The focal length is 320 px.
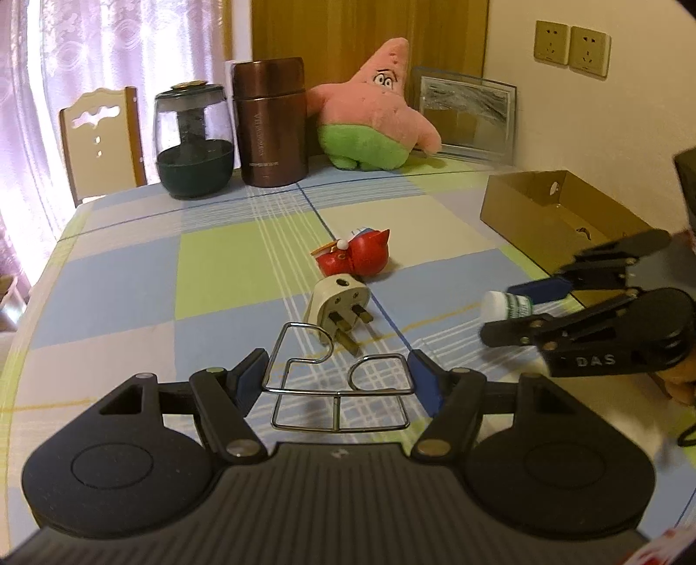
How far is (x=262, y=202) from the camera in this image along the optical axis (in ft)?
1.408

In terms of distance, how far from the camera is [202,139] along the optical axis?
1.355 feet

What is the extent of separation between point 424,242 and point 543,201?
0.839ft

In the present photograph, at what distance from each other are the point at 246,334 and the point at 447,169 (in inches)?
18.06

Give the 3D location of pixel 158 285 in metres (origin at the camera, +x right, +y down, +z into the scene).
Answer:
(-0.179, 0.009, 0.290)

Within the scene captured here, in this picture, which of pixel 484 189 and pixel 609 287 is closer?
pixel 609 287

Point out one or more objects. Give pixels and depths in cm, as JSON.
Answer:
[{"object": "plug adapter", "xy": [342, 307], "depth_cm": 23.0}, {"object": "bench", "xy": [131, 278], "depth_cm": 29.4}]

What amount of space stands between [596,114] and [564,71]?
103 mm

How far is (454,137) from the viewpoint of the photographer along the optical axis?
1.861 feet

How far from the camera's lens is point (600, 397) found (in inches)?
7.47

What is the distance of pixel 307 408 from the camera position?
198mm

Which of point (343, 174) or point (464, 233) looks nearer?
point (464, 233)

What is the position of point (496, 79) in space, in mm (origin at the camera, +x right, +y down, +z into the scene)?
(347, -431, 557)

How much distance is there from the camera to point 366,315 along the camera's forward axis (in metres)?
0.262

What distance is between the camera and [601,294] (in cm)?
24.7

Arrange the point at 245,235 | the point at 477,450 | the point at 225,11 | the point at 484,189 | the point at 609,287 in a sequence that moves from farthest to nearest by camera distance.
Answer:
1. the point at 225,11
2. the point at 484,189
3. the point at 245,235
4. the point at 609,287
5. the point at 477,450

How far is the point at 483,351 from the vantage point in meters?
0.239

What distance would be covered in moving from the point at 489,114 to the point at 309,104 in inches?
13.91
